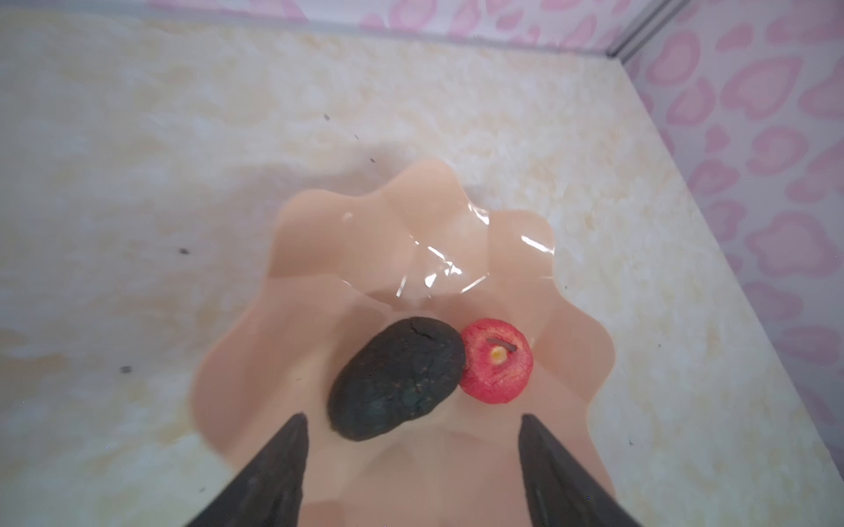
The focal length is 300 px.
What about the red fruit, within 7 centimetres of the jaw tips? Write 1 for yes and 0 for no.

0

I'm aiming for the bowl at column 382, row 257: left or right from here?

left

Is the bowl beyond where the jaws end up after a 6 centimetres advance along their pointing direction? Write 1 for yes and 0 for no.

1

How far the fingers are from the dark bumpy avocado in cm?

~7.3 centimetres

